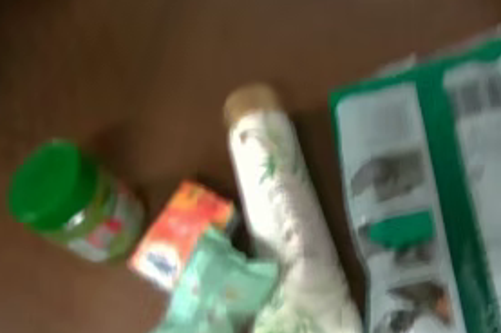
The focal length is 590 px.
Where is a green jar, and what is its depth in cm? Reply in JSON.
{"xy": [69, 201], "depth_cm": 41.0}
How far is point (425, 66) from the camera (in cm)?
42.9
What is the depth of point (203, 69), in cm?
54.9
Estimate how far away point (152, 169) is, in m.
0.510
